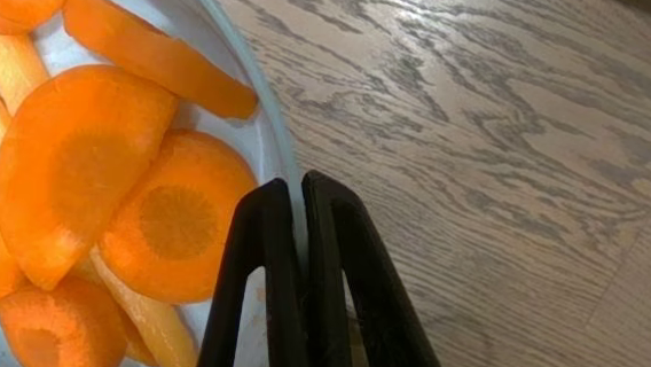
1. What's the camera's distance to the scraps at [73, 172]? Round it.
approximately 15 cm
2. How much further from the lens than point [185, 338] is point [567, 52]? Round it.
approximately 55 cm
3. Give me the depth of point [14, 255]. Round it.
approximately 15 cm
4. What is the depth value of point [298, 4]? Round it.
approximately 71 cm
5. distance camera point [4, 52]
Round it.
approximately 15 cm
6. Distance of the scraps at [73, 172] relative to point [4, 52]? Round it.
approximately 3 cm
